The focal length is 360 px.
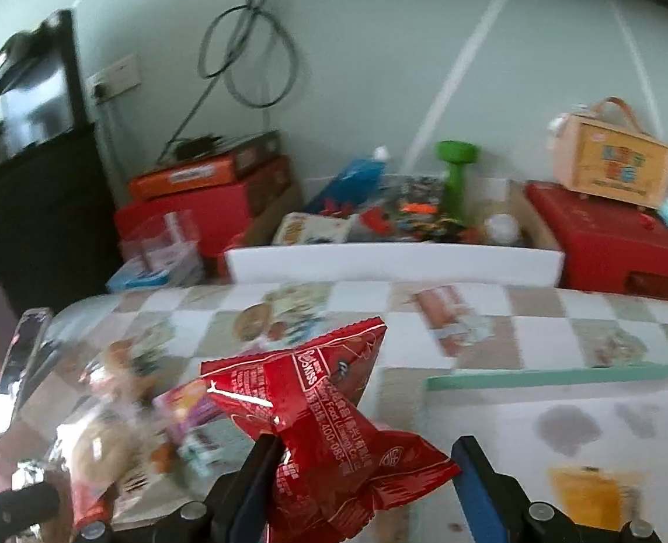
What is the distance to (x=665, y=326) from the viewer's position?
10.34 inches

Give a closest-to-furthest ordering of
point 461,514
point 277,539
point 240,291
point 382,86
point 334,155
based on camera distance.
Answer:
point 277,539, point 461,514, point 240,291, point 382,86, point 334,155

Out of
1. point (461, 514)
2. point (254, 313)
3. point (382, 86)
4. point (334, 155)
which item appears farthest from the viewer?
point (334, 155)

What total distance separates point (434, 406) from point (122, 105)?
89.4 centimetres

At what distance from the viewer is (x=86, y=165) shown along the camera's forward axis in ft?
1.809

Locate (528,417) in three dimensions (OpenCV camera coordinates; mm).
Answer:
(140, 100, 215)

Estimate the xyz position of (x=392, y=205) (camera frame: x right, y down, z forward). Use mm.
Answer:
(96, -114, 599)

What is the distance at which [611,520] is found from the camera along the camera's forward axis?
0.337 feet

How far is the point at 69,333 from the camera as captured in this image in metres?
0.413

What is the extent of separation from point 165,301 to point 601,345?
1.582 feet

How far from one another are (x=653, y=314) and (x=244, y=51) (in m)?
0.765

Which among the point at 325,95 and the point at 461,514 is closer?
the point at 461,514

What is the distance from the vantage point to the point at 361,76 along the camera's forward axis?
584mm

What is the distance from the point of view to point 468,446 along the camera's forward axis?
9.1cm

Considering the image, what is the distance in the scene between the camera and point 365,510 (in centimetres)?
8.7

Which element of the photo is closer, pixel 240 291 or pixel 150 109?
pixel 240 291

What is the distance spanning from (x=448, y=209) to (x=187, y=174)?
440 mm

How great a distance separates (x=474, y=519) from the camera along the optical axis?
7.4 cm

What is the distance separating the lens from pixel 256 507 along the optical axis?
0.074 metres

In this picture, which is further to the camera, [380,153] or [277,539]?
[380,153]

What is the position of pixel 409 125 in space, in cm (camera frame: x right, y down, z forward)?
(13.0, -27.2, 61.2)

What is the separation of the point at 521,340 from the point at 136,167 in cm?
86.1

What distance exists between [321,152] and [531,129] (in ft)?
1.286
